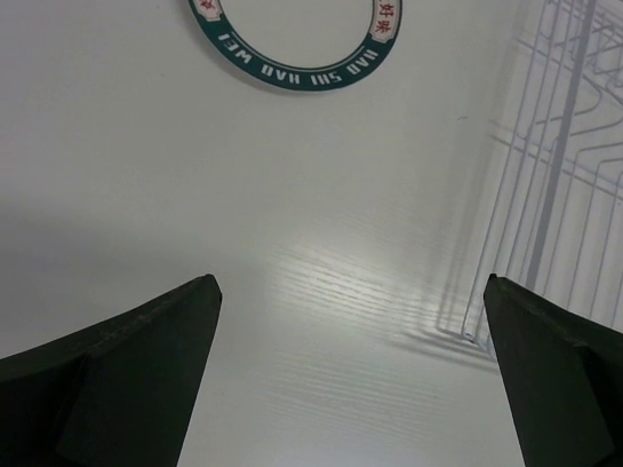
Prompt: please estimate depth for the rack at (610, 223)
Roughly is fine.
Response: around 48 cm

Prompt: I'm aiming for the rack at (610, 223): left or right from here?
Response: right

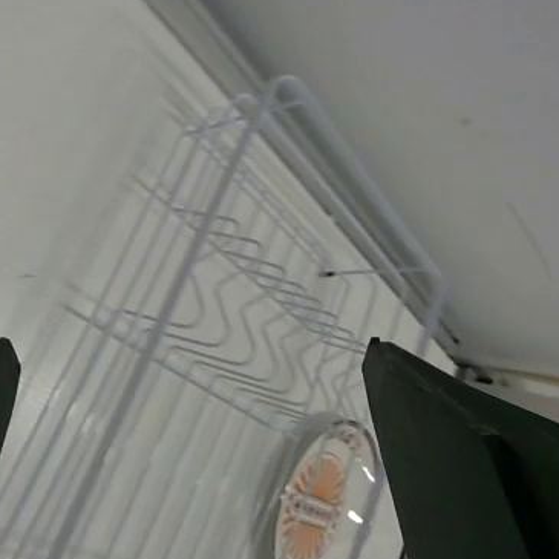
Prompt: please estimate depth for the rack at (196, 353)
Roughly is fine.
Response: around 52 cm

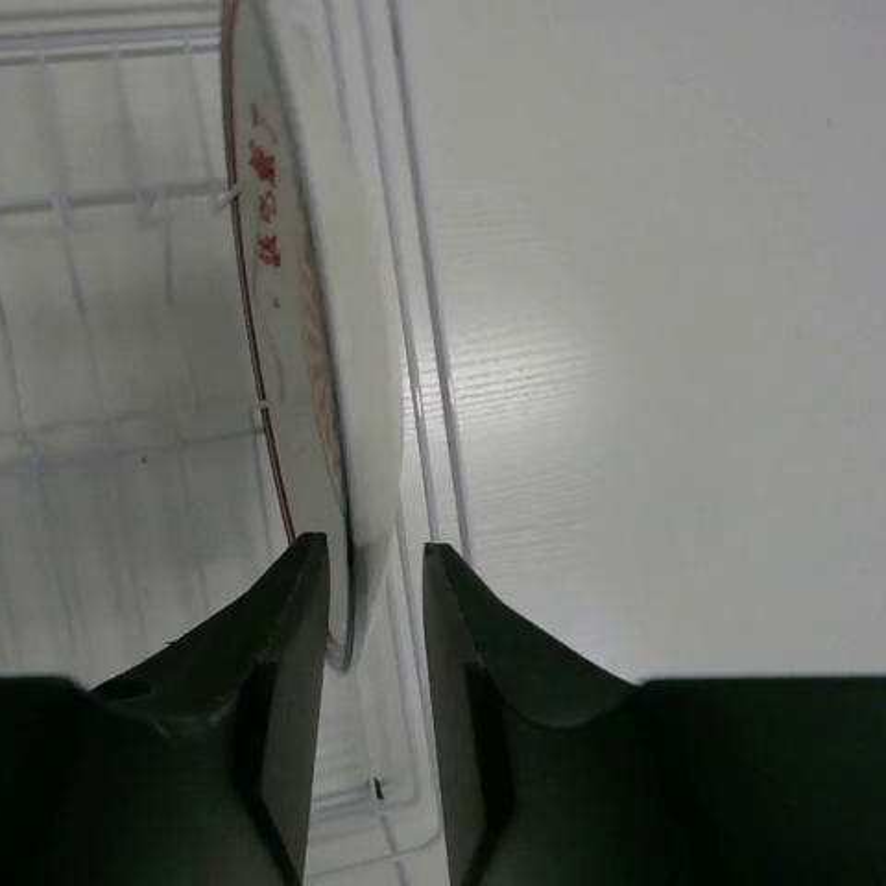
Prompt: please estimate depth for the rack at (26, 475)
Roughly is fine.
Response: around 33 cm

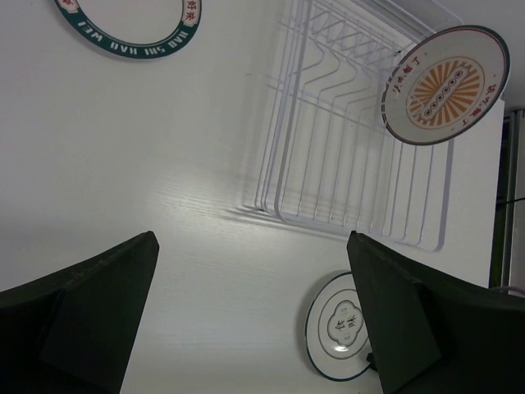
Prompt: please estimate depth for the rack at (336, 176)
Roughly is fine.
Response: around 56 cm

